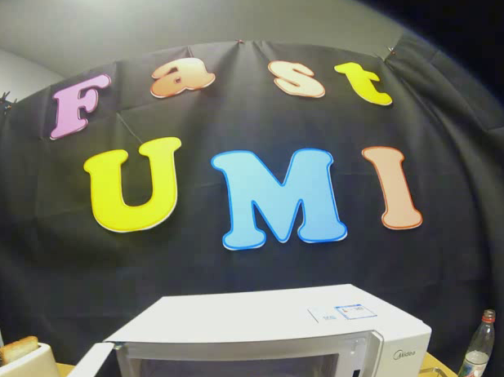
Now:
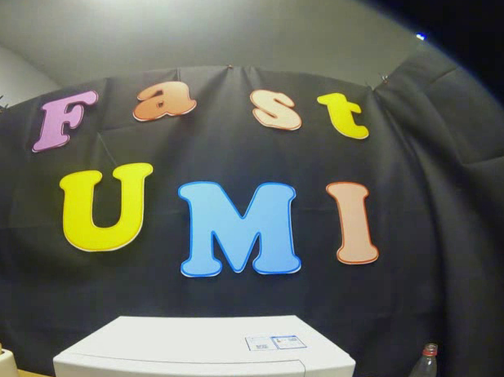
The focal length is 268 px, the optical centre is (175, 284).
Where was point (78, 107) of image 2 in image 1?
[92, 91]
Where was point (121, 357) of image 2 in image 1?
[171, 338]
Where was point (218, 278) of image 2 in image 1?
[263, 250]
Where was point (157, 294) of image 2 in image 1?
[199, 271]
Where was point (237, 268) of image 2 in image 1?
[282, 238]
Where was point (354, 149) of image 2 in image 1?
[382, 115]
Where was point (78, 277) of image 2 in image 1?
[114, 260]
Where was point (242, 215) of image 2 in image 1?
[281, 182]
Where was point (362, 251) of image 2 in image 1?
[406, 216]
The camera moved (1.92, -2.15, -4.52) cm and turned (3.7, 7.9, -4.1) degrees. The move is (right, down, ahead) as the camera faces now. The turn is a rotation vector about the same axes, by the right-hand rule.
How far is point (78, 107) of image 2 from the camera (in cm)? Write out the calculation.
In image 1: (92, 91)
Lens distortion: too large to triangulate
Depth by eye ≈ 77.1 cm
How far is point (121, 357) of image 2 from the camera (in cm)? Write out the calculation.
In image 1: (171, 338)
Lens distortion: too large to triangulate
Depth by eye ≈ 31.3 cm
